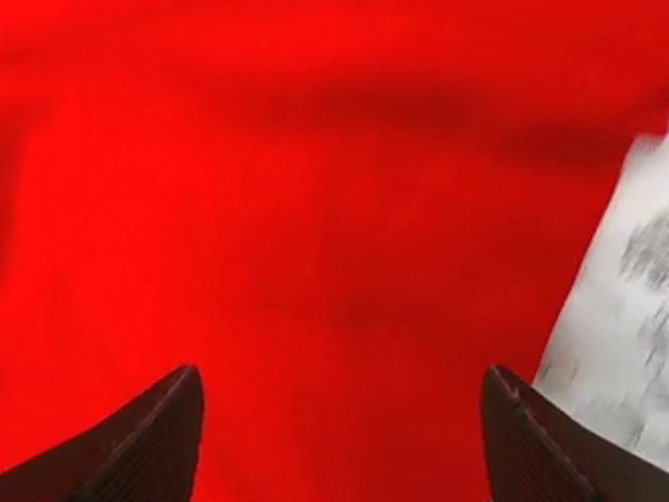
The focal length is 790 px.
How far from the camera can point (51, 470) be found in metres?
0.094

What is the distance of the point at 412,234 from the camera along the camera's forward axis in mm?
188

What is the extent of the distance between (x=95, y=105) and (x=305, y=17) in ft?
0.209

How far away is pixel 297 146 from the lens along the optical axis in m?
0.190

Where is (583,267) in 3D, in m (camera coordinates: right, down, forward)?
(0.056, 0.004, 0.178)

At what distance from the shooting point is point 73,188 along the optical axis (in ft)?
0.718

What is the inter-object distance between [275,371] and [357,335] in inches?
1.09

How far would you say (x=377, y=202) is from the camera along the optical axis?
0.617ft

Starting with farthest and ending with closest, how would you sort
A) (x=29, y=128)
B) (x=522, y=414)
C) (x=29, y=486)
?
(x=29, y=128) > (x=522, y=414) > (x=29, y=486)

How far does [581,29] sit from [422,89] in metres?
0.035

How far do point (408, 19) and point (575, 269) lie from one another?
0.067 m

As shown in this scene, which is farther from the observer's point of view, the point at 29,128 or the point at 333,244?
the point at 29,128

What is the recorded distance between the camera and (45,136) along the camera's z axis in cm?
21.6

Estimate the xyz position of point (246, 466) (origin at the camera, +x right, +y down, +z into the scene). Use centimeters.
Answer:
(-2.5, 6.3, 22.8)

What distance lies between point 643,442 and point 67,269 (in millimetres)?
163

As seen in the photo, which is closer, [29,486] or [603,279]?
[29,486]

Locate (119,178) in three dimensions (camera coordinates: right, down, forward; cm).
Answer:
(-5.7, -1.9, 21.2)

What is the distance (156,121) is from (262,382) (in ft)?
0.246

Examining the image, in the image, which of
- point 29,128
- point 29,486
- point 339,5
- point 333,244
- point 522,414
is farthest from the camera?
point 29,128

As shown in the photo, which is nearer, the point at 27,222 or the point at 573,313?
the point at 573,313

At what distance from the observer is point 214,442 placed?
9.01 inches

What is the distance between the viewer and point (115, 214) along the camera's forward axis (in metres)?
0.217

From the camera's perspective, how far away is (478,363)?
0.194 metres
